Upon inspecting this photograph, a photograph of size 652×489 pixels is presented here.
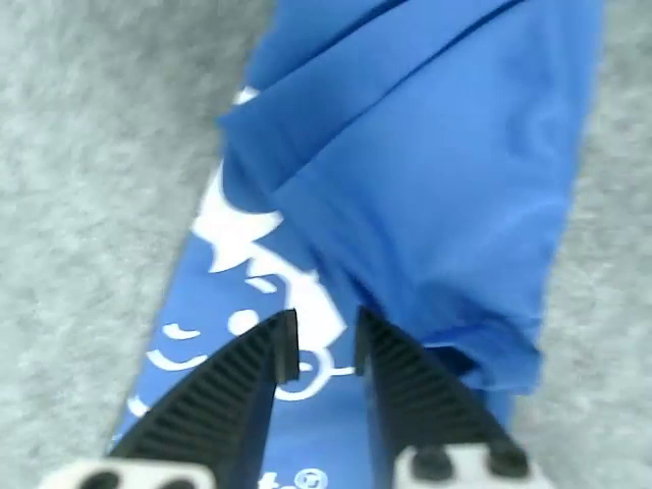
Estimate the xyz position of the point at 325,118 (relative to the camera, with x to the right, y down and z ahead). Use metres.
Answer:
(0.000, -0.041, 0.150)

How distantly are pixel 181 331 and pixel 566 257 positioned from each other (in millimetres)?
150

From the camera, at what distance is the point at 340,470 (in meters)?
0.200

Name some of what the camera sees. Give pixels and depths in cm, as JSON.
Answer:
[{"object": "shirt", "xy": [428, 153], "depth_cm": 15.4}]

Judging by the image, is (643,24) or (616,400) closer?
(643,24)

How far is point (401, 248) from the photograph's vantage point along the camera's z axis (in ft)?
0.535

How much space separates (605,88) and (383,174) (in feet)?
0.261

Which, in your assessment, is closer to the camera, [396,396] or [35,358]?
[396,396]

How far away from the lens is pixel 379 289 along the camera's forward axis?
0.165m

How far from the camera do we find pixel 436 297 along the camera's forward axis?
16.7 cm

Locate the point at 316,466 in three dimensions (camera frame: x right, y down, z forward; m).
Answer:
(-0.004, 0.096, 0.200)

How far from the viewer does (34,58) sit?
165 mm

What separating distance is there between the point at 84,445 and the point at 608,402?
229 millimetres

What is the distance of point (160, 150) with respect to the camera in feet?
0.560

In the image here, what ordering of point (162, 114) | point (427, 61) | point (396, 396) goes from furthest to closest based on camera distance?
point (162, 114)
point (427, 61)
point (396, 396)

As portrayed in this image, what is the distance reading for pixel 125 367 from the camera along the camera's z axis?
0.650 ft

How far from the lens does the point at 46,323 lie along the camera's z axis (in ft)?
0.639

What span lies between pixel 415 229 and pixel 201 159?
3.24 inches
